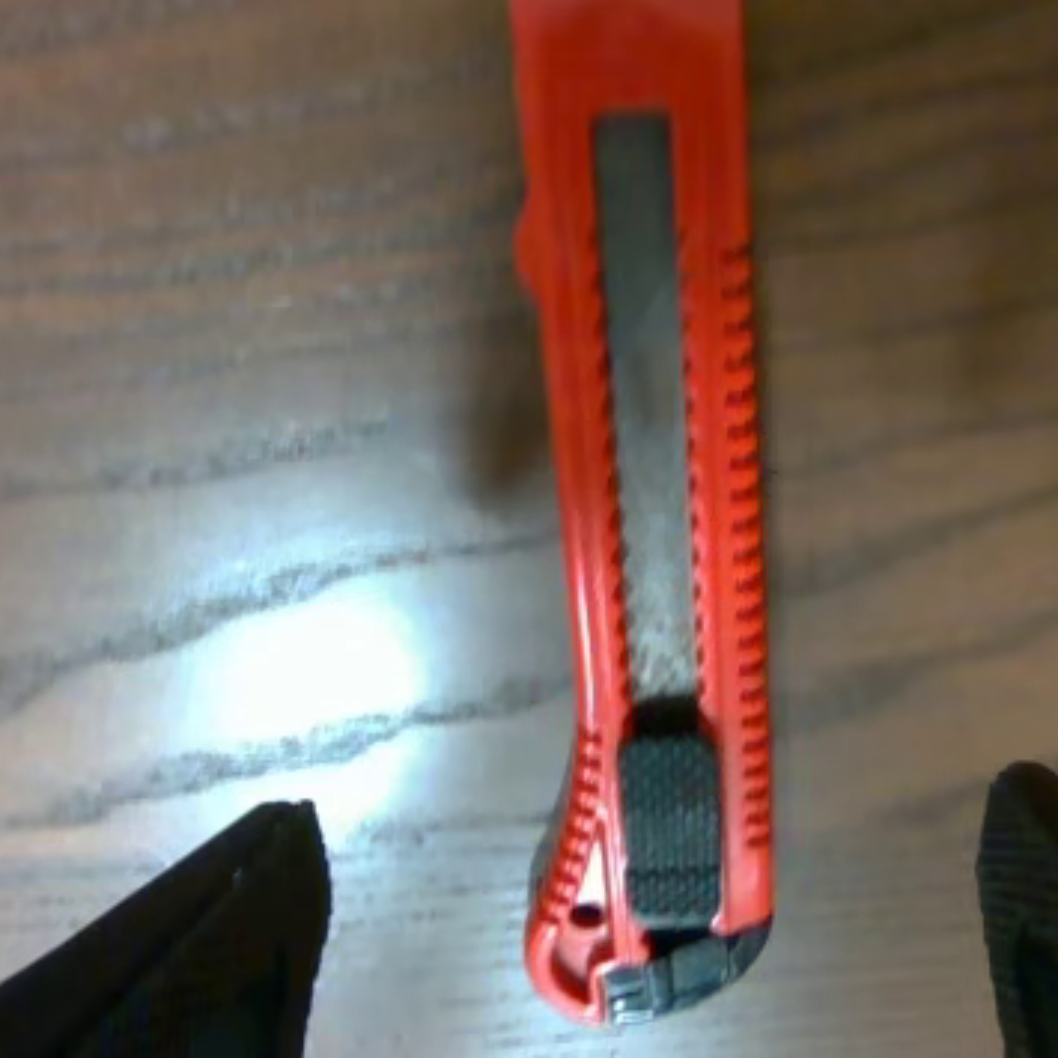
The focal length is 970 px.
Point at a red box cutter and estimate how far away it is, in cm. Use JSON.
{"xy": [648, 922], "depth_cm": 14.0}
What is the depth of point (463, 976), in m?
0.160
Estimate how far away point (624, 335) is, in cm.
11.2
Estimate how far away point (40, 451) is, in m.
0.126
